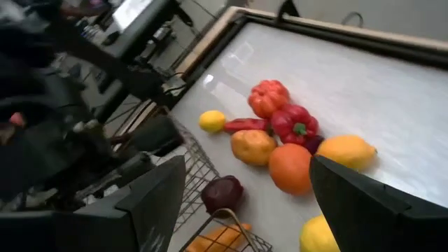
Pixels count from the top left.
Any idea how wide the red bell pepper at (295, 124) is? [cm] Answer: Approx. 6.0 cm.
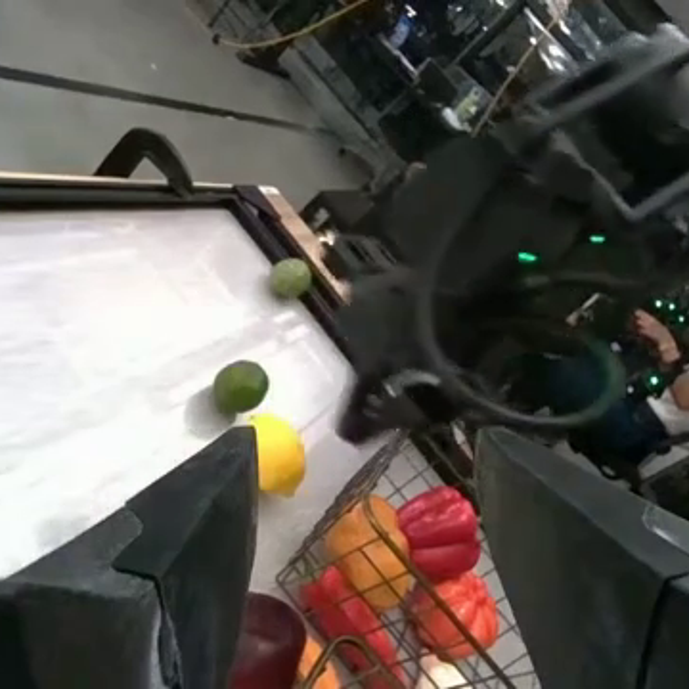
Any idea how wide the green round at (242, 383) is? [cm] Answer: Approx. 4.8 cm.
